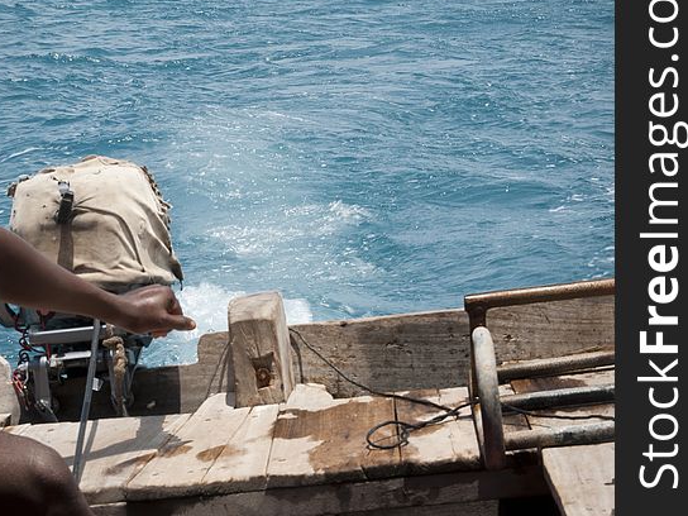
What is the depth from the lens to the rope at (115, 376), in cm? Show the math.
Opposite edges: (113, 336), (125, 416)
Actual size across the view ≈ 36.1 cm
Apparent size = √((125 − 113)² + (416 − 336)²) = 81 px
Focal length ≈ 1070 px
Depth = focal length × actual size / apparent size = 1070 × 36.1 / 81 = 476.9 cm
